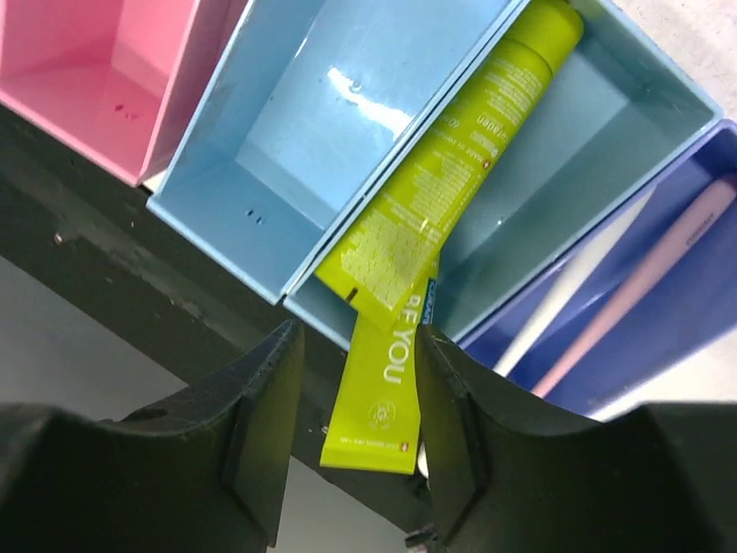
Q1. What's the depth to the teal bin near (600, 126)?
A1. 213 millimetres

Q2. What's the depth to the surface at (379, 423)?
A2. 205 millimetres

Q3. What's the depth to the surface at (98, 396)?
A3. 410 millimetres

